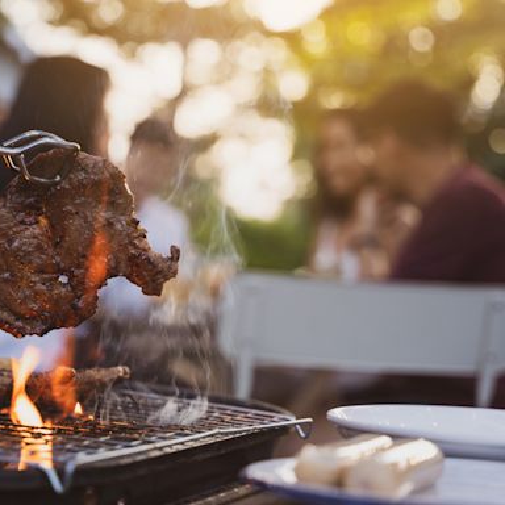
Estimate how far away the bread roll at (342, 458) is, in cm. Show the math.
Endpoints: (295, 460), (393, 442)
Real span ~ 16.1 cm
Span in the image = sqrt((393 - 295)**2 + (460 - 442)**2) = 100 px
Focal length ~ 920 px
Depth = focal length * real span / span in the image = 920 * 16.1 / 100 = 148.1 cm
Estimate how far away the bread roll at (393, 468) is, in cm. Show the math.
Endpoints: (344, 490), (443, 454)
Real span ~ 16.6 cm
Span in the image = sqrt((443 - 344)**2 + (490 - 454)**2) = 105 px
Depth = focal length * real span / span in the image = 920 * 16.6 / 105 = 145.4 cm
